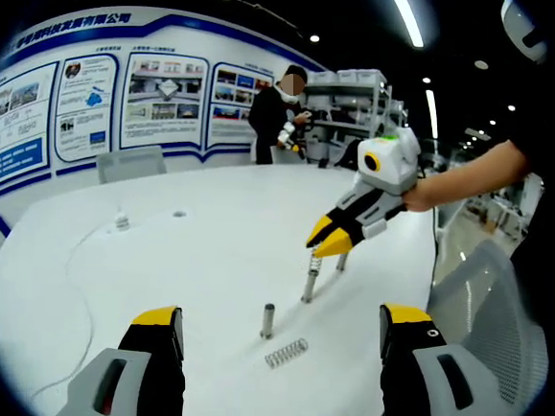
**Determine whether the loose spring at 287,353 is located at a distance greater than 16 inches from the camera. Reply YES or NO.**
NO

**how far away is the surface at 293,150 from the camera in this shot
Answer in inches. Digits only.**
65.2

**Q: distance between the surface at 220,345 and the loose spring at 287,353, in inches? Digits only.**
3.2

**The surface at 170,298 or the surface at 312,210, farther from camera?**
surface at 312,210

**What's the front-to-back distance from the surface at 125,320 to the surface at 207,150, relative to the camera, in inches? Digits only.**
83.4

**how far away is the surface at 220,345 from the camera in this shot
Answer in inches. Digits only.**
7.8

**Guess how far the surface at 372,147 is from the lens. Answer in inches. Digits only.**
8.9

